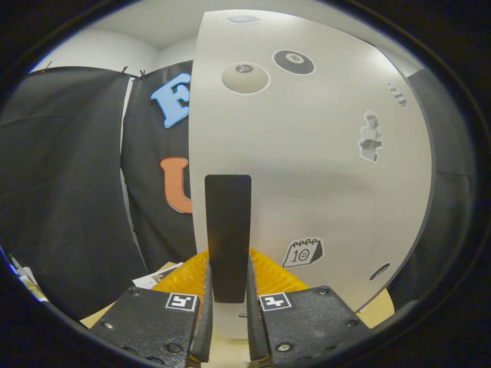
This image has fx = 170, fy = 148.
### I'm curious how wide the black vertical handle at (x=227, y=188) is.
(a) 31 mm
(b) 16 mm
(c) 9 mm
a

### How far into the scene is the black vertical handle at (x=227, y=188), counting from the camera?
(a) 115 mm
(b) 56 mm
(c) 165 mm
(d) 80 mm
a

